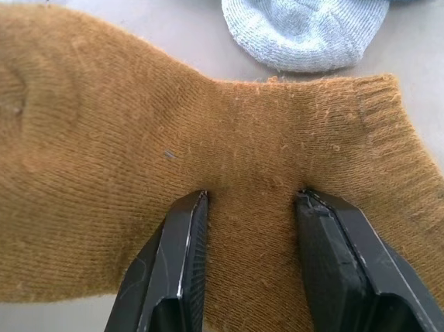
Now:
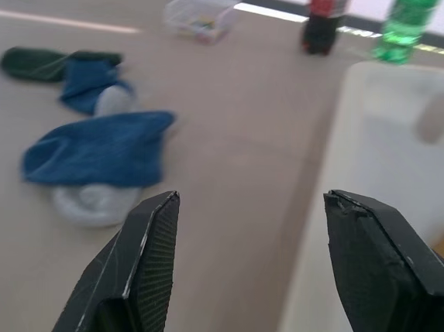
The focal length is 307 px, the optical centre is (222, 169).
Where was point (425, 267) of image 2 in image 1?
on the gripper
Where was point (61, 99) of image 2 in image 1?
out of view
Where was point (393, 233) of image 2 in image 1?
on the gripper
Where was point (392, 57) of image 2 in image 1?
out of view
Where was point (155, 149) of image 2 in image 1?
out of view
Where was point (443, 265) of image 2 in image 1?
on the gripper
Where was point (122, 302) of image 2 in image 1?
on the gripper
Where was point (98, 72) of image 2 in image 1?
out of view
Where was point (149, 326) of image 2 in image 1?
on the gripper
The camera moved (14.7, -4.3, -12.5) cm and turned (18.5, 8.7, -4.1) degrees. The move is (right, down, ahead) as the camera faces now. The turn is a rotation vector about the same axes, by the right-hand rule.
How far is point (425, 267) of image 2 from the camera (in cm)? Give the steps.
Match in image 1: it moves with the camera, so can't triangulate
Estimated depth: about 6.0 cm
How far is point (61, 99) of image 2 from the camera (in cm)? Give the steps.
Match in image 1: out of view, so can't triangulate
Estimated depth: about 37.0 cm
